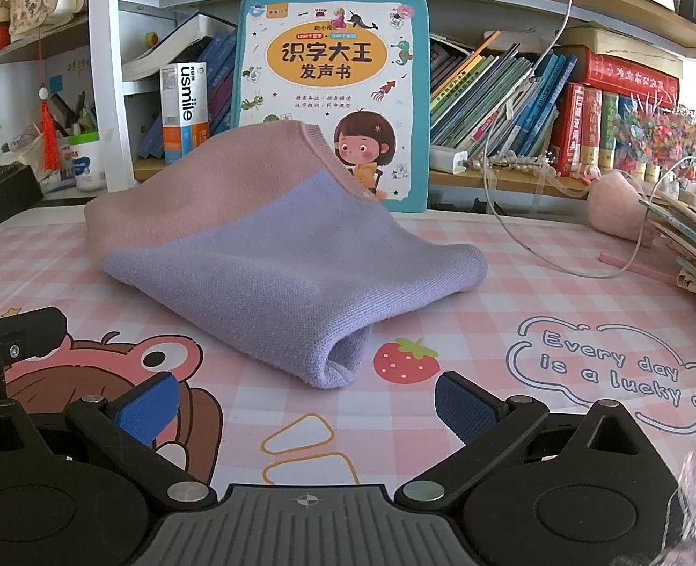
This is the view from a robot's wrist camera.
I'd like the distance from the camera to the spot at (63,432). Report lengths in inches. 2.6in
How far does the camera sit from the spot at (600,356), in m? 0.224m
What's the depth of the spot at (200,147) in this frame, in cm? 37.3cm
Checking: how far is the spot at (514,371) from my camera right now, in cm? 21.5cm
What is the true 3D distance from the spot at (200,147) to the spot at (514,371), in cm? 34.8cm
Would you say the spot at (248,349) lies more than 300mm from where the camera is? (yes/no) No
